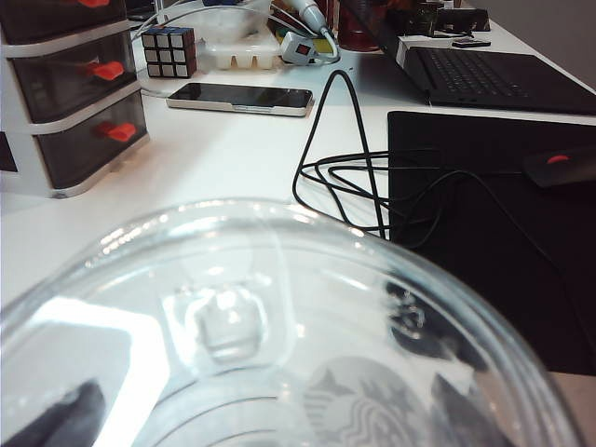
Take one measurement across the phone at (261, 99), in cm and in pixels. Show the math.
Actual span ≈ 16.4 cm
Edges: (174, 94), (311, 103)
Span in pixels = sqrt((311 - 174)^2 + (103 - 94)^2) = 137 px
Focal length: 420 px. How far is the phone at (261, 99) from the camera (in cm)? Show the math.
Distance from the camera = focal length * actual span / span in pixels = 420 * 16.4 / 137 = 50.3 cm
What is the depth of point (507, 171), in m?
0.360
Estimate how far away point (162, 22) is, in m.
0.622
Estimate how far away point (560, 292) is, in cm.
23.2
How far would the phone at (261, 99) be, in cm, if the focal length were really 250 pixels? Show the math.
Distance from the camera = focal length * actual span / span in pixels = 250 * 16.4 / 137 = 29.9 cm
